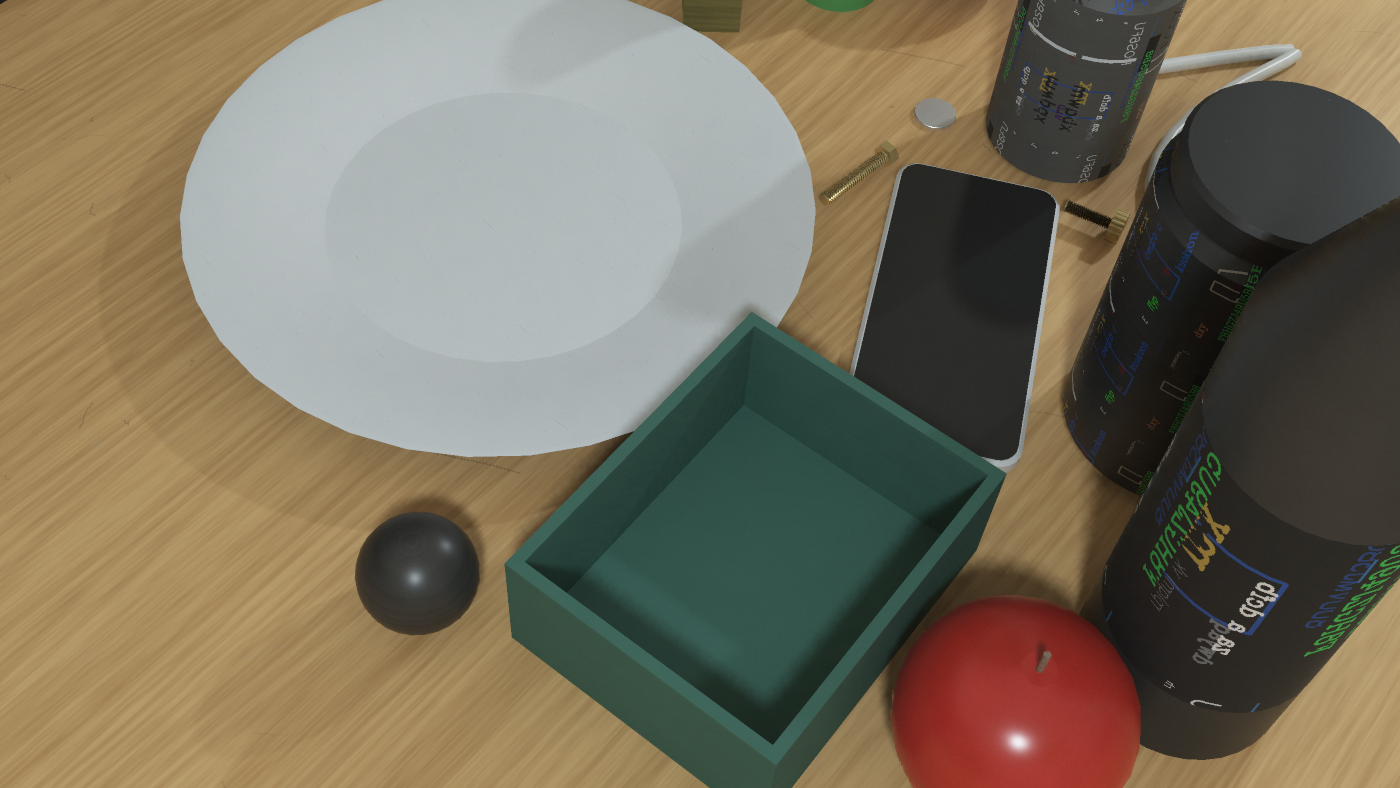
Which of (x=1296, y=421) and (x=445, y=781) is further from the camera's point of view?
(x=445, y=781)

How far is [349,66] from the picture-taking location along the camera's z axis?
0.70 metres

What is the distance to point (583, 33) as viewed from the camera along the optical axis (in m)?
0.72

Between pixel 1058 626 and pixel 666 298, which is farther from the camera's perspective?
pixel 666 298

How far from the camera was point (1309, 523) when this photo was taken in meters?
0.42

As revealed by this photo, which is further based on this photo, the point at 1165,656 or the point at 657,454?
the point at 657,454

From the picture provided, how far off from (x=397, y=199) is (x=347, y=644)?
0.20m

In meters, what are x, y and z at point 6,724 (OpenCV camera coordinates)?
(-0.233, 0.111, 0.535)

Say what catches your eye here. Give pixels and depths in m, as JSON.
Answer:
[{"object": "ball", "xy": [417, 573], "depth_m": 0.530}, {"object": "bolt", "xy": [1095, 218], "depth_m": 0.680}]

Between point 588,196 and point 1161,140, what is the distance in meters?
0.26

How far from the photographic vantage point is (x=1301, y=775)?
54.9 centimetres

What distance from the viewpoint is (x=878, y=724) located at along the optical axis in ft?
1.81

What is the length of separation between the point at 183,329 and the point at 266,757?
188 mm

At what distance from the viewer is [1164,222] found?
0.52m

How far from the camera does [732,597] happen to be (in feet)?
1.88

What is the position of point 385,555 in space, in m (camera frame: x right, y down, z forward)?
(-0.106, 0.054, 0.533)

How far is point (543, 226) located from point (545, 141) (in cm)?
4.9

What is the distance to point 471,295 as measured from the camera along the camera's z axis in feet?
2.12
